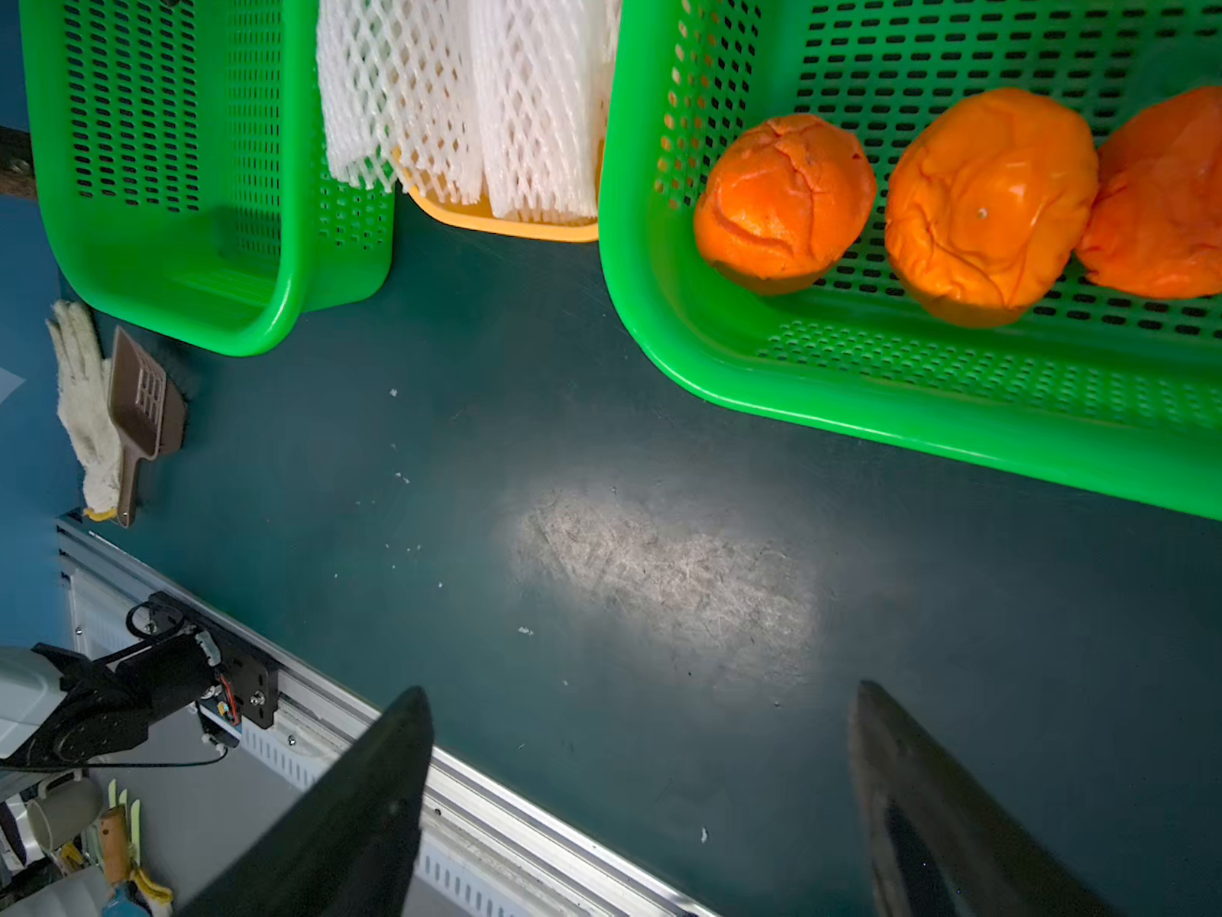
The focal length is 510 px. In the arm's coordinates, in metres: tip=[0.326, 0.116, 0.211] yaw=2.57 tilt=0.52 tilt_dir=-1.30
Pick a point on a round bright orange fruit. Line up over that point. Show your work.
Round bright orange fruit: pixel (990, 189)
Going straight down, the gripper lands at: (777, 487)
Gap right in the image ≈ 0.076 m
Gap up in the image ≈ 0.119 m
Image right, in the arm's axes = (cos(yaw), sin(yaw)) = (cos(2.57), sin(2.57)) = (-0.841, 0.541)
Image up, in the arm's axes = (-sin(yaw), cos(yaw)) = (-0.541, -0.841)
Move = gap right × image right + gap up × image up = 0.076 × (-0.841, 0.541) + 0.119 × (-0.541, -0.841) = (-0.128, -0.059) m
New position = tip + move = (0.326, 0.116) + (-0.128, -0.059) = (0.198, 0.057) m
Length of the move = √((-0.128)² + (-0.059)²) = 0.141 m
Lined up before the move (within 0.02 m)? 0.141 ≥ 0.02, so no
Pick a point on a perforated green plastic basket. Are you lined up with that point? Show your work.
Perforated green plastic basket: pixel (1184, 406)
Going straight down, the gripper lands at: (777, 487)
Gap right in the image ≈ 0.138 m
Gap up in the image ≈ 0.050 m
Image right, in the arm's axes = (cos(yaw), sin(yaw)) = (cos(2.57), sin(2.57)) = (-0.841, 0.541)
Image up, in the arm's axes = (-sin(yaw), cos(yaw)) = (-0.541, -0.841)
Move = gap right × image right + gap up × image up = 0.138 × (-0.841, 0.541) + 0.050 × (-0.541, -0.841) = (-0.143, 0.033) m
New position = tip + move = (0.326, 0.116) + (-0.143, 0.033) = (0.183, 0.149) m
Length of the move = √((-0.143)² + 0.033²) = 0.147 m
Lined up (within 0.02 m)? 0.147 ≥ 0.02, so no
